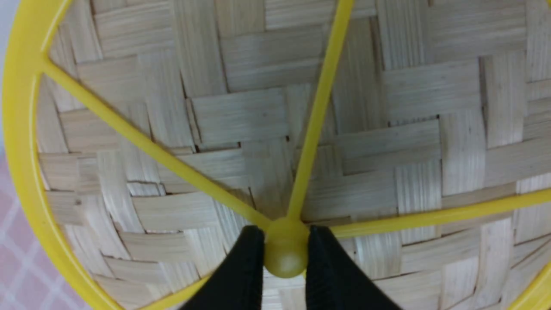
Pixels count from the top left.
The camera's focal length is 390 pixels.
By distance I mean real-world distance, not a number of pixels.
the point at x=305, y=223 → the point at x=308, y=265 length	2.6 cm
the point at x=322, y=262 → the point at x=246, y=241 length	2.2 cm
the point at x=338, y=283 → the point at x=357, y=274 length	0.7 cm
